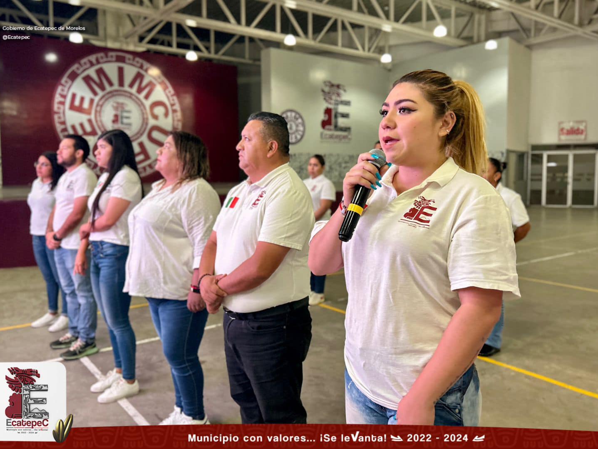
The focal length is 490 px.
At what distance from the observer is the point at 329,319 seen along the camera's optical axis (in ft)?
14.3

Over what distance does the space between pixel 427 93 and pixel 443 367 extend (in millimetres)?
582

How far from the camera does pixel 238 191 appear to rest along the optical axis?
6.83ft

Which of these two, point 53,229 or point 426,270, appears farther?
point 53,229

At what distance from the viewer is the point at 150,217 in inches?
91.4

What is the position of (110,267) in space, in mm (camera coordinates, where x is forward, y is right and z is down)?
(2795, -1077, 244)

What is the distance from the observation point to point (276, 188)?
1.88 metres

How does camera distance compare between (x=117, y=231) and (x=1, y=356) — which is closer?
(x=117, y=231)

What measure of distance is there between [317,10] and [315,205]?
7.09 metres

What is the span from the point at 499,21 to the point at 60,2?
12.4 meters

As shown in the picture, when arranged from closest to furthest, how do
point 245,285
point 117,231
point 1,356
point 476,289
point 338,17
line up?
point 476,289 → point 245,285 → point 117,231 → point 1,356 → point 338,17

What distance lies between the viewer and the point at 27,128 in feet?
37.2

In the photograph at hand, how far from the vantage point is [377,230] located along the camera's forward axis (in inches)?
43.3

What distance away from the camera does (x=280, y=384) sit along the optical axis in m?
1.87

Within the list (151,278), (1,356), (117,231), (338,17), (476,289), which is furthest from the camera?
(338,17)

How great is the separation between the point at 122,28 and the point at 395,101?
13232mm

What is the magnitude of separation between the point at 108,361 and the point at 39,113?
10.0m

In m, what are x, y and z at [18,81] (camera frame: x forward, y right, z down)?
(11.04, -6.33, -3.23)

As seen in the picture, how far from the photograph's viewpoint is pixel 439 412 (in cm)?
112

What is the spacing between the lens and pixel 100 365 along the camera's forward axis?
10.9ft

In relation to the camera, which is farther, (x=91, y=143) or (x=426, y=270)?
(x=91, y=143)

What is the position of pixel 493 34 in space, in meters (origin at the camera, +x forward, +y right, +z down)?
(14.60, 5.77, -5.64)

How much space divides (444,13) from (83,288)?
14.2 m
